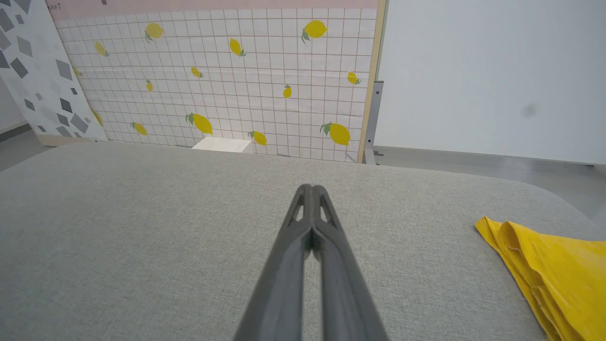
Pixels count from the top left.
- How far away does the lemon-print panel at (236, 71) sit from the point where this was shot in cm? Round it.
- Roughly 86 centimetres from the viewpoint.
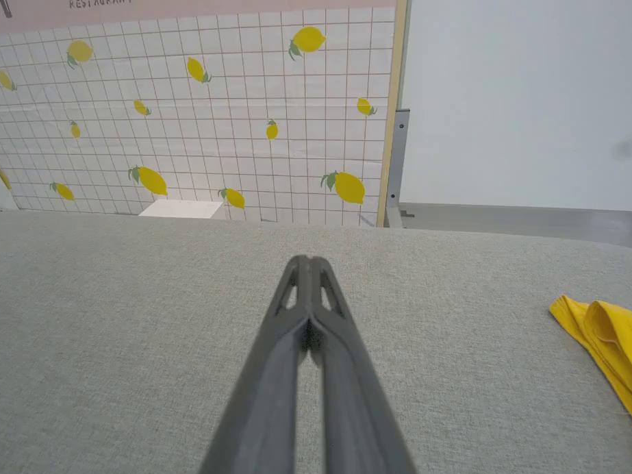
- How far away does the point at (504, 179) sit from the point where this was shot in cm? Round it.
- Roughly 104 centimetres from the viewpoint.
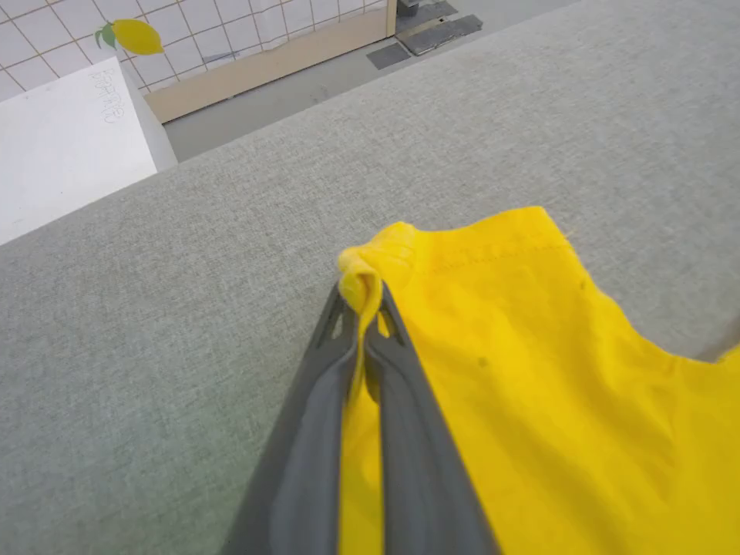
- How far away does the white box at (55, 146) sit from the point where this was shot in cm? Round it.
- Roughly 44 centimetres from the viewpoint.
